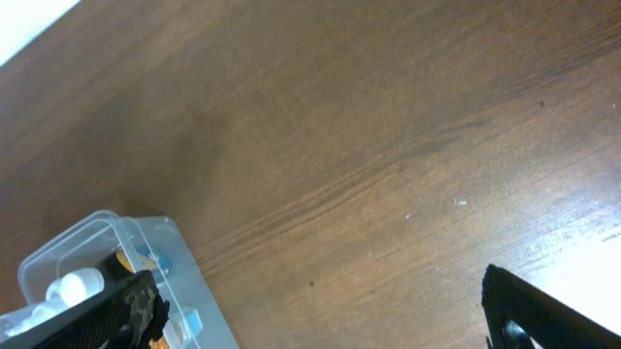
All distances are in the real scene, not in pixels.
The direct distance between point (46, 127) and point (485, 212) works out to 23 inches.
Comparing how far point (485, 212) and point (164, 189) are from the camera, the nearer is point (485, 212).
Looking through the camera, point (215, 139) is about 15 inches away.
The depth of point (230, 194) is 15 inches.
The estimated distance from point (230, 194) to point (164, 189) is 4 inches.
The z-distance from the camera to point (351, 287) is 14 inches.
